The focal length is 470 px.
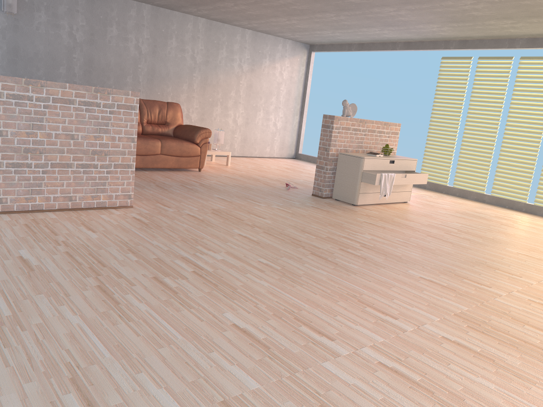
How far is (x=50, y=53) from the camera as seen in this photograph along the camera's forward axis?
694cm

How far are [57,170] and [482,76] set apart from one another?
6.35 metres

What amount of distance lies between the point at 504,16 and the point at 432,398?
5.33 metres

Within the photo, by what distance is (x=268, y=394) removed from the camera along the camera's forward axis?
179 centimetres

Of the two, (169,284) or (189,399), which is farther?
(169,284)

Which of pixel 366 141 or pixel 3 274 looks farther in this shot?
pixel 366 141

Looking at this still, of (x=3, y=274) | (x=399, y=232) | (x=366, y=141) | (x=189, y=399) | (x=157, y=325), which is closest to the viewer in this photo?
(x=189, y=399)

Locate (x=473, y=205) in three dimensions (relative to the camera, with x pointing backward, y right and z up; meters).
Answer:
(-6.94, 2.99, -0.04)

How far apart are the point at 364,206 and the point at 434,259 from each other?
1.99 meters

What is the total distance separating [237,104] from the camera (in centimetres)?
927

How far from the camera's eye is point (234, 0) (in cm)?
662

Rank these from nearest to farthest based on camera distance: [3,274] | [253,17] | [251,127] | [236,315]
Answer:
[236,315] → [3,274] → [253,17] → [251,127]

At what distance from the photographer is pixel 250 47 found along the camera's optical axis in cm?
915

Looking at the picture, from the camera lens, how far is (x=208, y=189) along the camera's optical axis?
5.69 m

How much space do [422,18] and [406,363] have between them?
5493 mm

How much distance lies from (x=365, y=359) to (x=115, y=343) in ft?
3.63

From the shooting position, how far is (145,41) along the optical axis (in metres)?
7.80

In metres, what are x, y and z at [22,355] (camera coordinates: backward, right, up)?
(-1.84, -0.98, -0.60)

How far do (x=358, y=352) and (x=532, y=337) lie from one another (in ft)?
3.63

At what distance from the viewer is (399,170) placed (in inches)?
243

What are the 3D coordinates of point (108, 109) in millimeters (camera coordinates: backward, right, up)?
(-4035, -1395, 803)

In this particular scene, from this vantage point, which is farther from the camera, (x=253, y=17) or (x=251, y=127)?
(x=251, y=127)

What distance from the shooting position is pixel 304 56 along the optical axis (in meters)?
10.1
